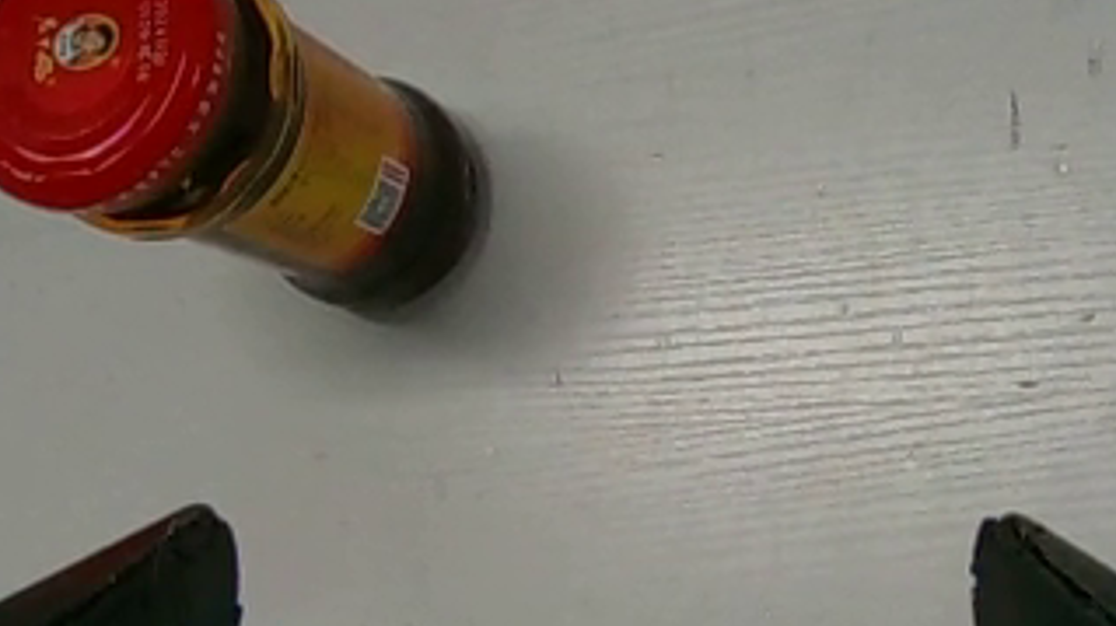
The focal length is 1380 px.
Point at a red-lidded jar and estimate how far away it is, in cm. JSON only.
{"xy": [145, 96], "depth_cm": 27.2}
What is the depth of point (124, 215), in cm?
29.4
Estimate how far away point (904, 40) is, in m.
0.365
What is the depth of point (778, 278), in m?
0.368
